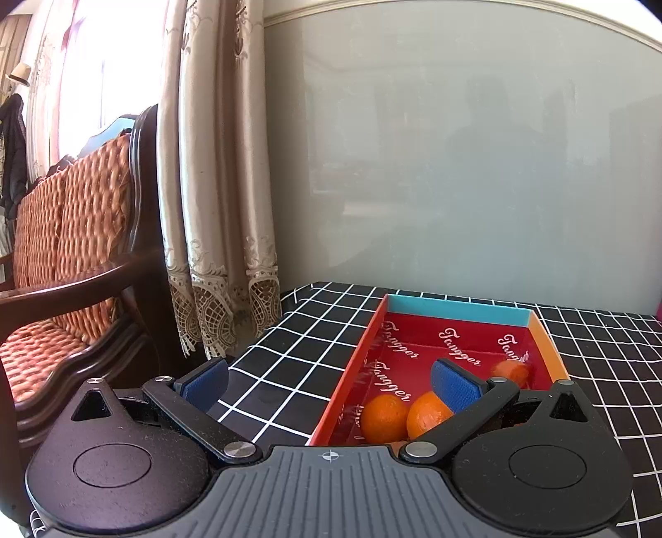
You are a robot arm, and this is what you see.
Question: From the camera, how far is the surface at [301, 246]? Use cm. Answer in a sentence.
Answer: The camera sees the surface at [301, 246] at a depth of 59.9 centimeters.

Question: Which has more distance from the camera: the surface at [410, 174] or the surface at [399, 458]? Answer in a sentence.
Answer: Between the surface at [399, 458] and the surface at [410, 174], the more distant from the lens is the surface at [410, 174].

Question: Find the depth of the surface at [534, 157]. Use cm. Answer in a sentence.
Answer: The range from the camera to the surface at [534, 157] is 38.9 centimeters.

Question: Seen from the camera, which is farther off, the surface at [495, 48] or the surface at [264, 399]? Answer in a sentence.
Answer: Given the surface at [495, 48] and the surface at [264, 399], the farther one from the lens is the surface at [495, 48].

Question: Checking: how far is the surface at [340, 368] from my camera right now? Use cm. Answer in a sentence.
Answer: In camera coordinates, the surface at [340, 368] has a depth of 30.7 centimeters.

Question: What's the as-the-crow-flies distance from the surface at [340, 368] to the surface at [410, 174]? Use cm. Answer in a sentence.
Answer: The segment joining the surface at [340, 368] and the surface at [410, 174] has a length of 34.5 centimeters.

